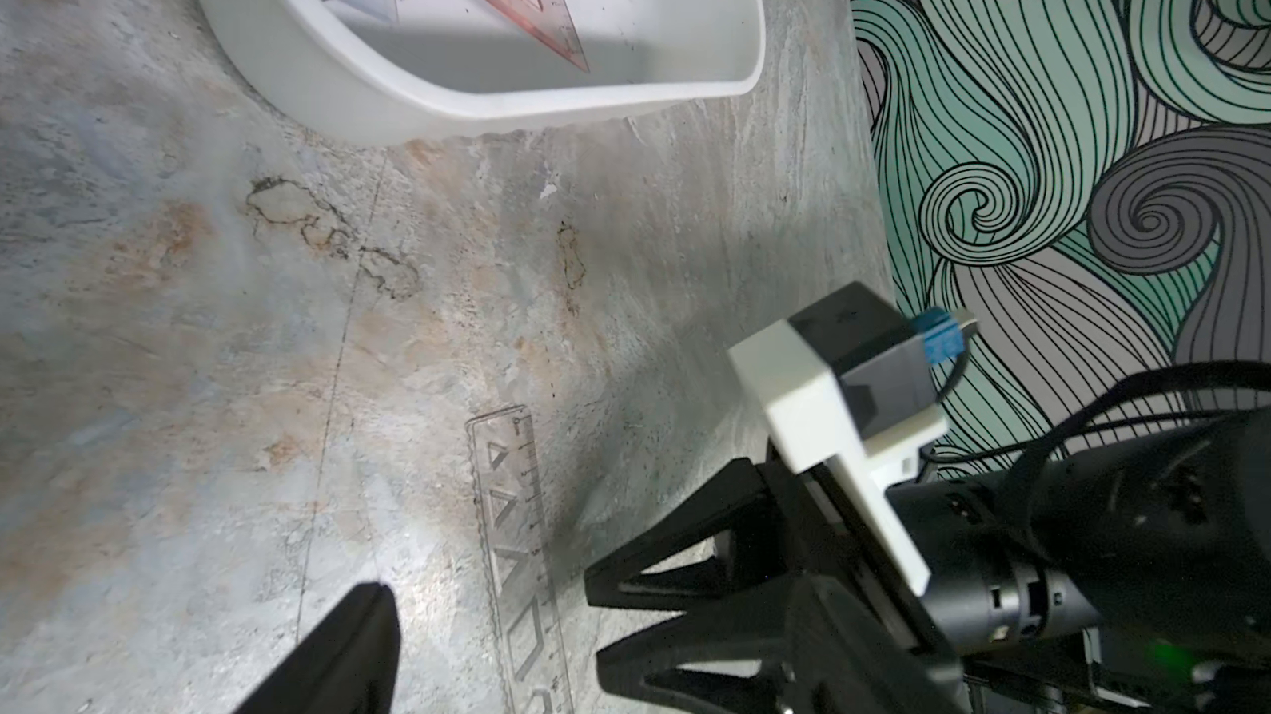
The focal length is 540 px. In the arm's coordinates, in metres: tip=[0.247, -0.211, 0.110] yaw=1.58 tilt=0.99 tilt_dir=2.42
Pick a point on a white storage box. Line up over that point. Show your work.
White storage box: at (303, 63)
Going straight down, the gripper lands at: (353, 528)
Gap right in the picture ≈ -0.041 m
Gap up in the picture ≈ 0.106 m
Picture right, in the arm's axes = (cos(yaw), sin(yaw)) = (cos(1.58), sin(1.58)) = (-0.009, 1.000)
Picture up, in the arm's axes = (-sin(yaw), cos(yaw)) = (-1.000, -0.009)
Move = gap right * picture right + gap up * picture up = -0.041 * (-0.009, 1.000) + 0.106 * (-1.000, -0.009) = (-0.106, -0.042) m
Target = tip + move = (0.247, -0.211) + (-0.106, -0.042) = (0.141, -0.253) m
Length of the move = sqrt((-0.106)^2 + (-0.042)^2) = 0.114 m
Lined up before moving (within 0.02 m)? 0.114 >= 0.02, so no
